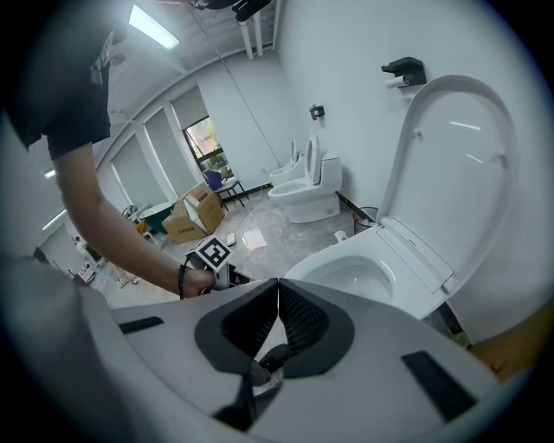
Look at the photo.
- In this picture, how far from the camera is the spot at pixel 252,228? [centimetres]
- approx. 165.1 cm
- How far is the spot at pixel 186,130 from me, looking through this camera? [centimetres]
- approx. 226.4 cm
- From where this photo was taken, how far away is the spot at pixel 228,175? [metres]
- approx. 2.956 m
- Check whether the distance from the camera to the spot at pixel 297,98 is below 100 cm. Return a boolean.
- false
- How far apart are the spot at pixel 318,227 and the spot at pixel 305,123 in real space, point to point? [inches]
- approx. 68.2 in
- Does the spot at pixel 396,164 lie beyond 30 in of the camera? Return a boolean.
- false
